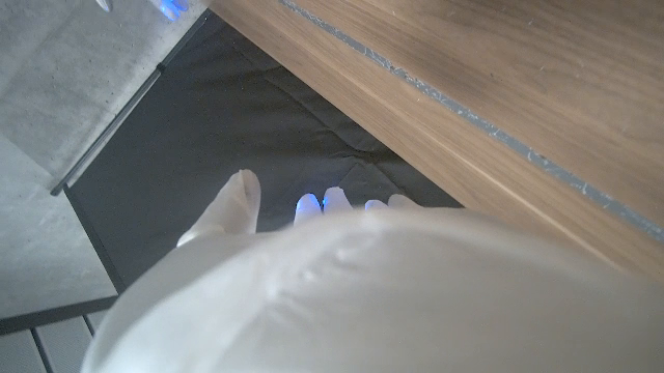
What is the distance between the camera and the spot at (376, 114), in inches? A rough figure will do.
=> It's 18 inches away.
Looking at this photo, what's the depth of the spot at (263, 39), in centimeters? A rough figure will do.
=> 64 centimeters from the camera.
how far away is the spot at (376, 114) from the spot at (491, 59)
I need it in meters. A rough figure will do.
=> Around 0.27 meters.
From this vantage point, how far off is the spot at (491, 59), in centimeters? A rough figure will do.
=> Maybe 20 centimeters.
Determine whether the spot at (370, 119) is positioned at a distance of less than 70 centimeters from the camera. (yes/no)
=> yes
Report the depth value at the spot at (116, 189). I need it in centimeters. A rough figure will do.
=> Maybe 79 centimeters.
